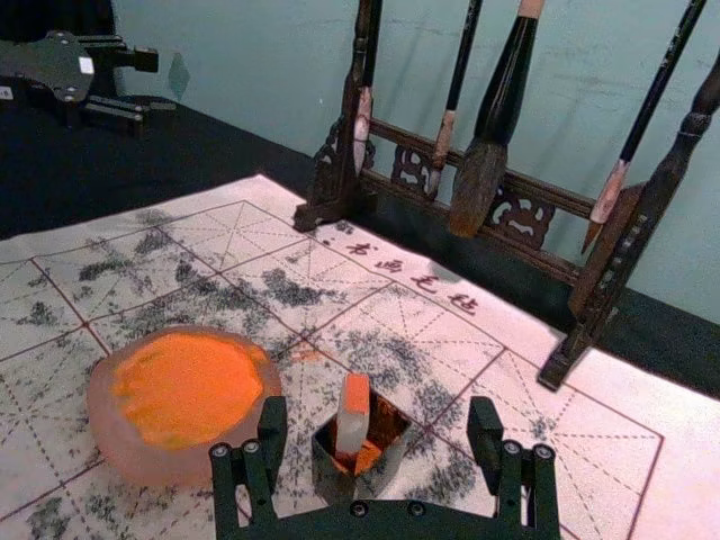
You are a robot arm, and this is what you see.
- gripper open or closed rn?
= Open, jaws apart
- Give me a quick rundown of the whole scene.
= A gripper is over a white mat with red grid lines and dark ink smudges, with a small orange-tipped block standing in a square holder in front of it. To the left is a round, pale pinkish dish with orange in it, and behind is a dark carved rack with brushes hanging from it. There's a pale blue-green wall at the back and part of another robot arm at upper left.
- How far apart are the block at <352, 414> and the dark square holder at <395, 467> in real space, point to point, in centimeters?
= 6.5
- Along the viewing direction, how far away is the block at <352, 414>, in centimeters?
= 15.6
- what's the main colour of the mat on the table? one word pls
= White
